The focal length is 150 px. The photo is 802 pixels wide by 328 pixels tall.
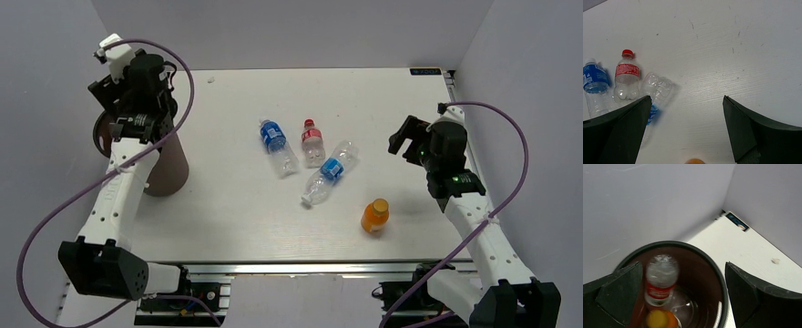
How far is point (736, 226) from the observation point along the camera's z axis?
0.611m

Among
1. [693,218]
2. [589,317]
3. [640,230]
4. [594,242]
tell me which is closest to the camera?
[589,317]

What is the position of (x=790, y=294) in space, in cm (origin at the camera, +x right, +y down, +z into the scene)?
(4.4, 2.2, 6.7)

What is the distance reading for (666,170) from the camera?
0.319 meters

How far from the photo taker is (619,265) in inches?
9.48

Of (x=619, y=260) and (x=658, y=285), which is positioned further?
(x=619, y=260)

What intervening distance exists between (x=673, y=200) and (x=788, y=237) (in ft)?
1.310

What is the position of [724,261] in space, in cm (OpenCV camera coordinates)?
(11.5, 5.6, 52.8)

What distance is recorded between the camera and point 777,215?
49.1 cm

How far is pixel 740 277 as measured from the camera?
0.102m

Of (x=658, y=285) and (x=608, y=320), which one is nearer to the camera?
(x=608, y=320)

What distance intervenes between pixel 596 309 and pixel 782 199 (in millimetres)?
522

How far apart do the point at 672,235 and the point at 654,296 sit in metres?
0.278

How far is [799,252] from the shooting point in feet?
1.661

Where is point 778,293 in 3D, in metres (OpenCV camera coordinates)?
(0.041, 0.023, 0.071)

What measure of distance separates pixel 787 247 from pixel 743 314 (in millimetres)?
530

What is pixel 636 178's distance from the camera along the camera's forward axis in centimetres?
28.4

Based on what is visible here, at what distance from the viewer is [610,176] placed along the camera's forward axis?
0.247m

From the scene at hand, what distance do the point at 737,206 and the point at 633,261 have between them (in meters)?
0.485

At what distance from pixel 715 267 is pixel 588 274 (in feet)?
1.082

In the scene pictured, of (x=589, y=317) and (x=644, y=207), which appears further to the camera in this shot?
(x=644, y=207)

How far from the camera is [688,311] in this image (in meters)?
0.431

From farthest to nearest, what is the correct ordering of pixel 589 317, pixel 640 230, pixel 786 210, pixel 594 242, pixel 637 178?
pixel 786 210
pixel 640 230
pixel 594 242
pixel 637 178
pixel 589 317
